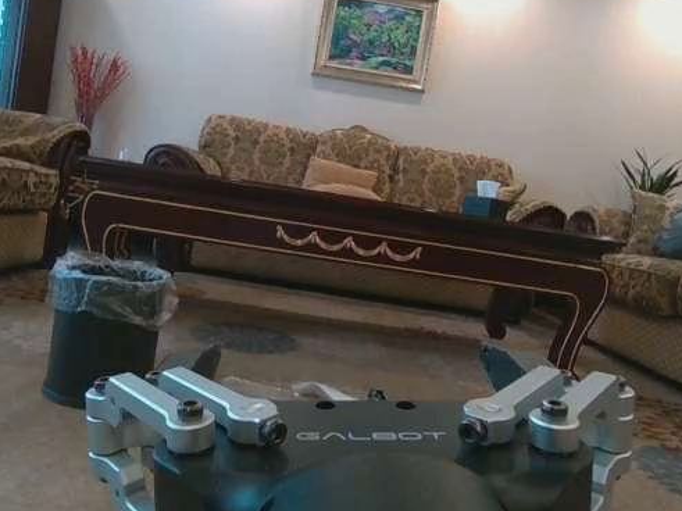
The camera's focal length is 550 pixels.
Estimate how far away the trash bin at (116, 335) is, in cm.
108.4
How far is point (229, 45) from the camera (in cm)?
378.7
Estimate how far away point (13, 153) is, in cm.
222.8
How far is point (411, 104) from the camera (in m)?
3.81
